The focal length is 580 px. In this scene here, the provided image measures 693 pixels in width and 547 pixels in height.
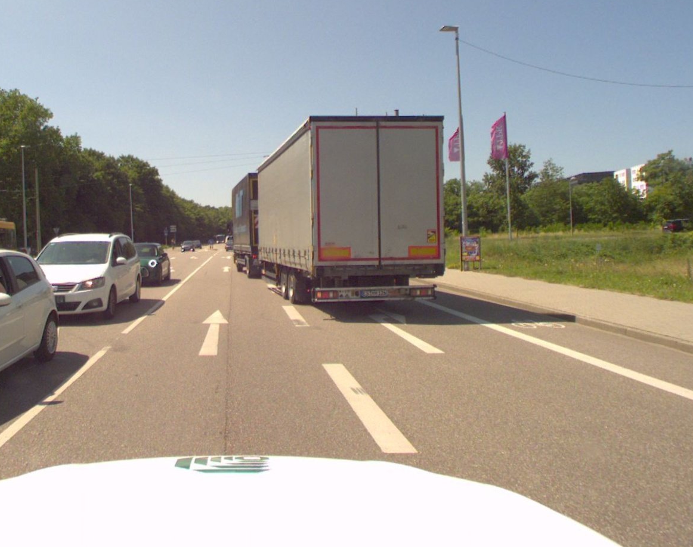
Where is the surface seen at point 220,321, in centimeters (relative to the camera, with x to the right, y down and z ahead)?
(-240, 89, 1057)

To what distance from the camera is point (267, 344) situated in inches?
331

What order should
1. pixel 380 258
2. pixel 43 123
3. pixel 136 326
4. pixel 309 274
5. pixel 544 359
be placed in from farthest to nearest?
pixel 43 123 → pixel 309 274 → pixel 380 258 → pixel 136 326 → pixel 544 359

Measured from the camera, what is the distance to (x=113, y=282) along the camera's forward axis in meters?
10.8

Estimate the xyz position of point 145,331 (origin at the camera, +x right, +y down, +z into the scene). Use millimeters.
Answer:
(-3357, 973, 9181)

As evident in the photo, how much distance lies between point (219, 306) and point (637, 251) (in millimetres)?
46863

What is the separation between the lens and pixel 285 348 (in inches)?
320

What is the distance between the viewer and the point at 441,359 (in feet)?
25.7

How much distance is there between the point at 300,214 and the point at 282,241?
2.86m

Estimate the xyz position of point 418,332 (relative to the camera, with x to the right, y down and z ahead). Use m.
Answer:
(1.02, 0.91, 9.78)

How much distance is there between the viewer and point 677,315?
1113 centimetres

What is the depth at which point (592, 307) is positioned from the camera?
1219cm

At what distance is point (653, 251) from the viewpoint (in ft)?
173

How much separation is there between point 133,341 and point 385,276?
577cm

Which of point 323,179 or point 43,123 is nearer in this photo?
point 323,179

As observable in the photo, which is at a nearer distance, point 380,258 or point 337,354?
point 337,354

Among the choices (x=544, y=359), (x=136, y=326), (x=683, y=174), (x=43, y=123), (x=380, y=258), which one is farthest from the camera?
(x=43, y=123)

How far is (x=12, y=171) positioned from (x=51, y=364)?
2726 inches

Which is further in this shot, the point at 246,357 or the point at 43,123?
the point at 43,123

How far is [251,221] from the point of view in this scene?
19333 mm

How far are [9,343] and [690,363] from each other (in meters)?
7.84

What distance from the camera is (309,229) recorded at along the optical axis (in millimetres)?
10909

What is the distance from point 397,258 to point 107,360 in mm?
5655
